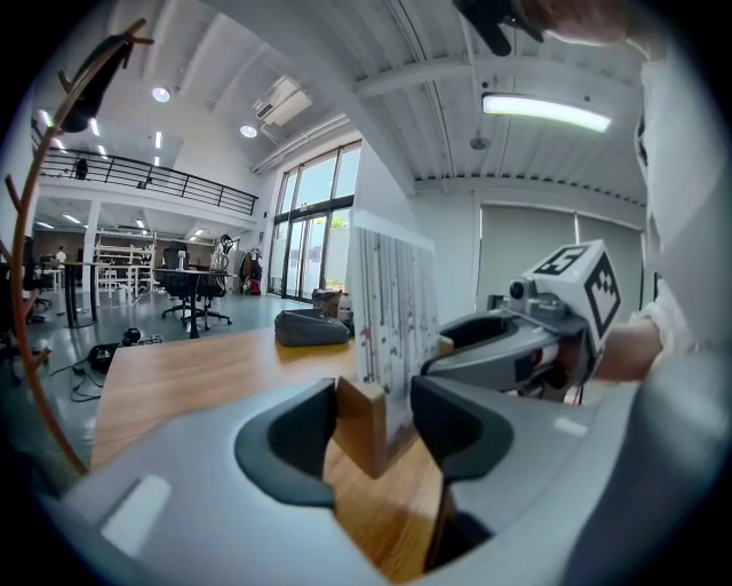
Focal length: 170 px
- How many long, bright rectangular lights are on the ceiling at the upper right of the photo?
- One
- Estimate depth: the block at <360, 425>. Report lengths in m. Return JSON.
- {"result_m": 0.08}
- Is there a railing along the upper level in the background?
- Yes, there is
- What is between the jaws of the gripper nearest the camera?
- A light brown, wooden-looking piece
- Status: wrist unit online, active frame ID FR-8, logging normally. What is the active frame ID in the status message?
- FR-8
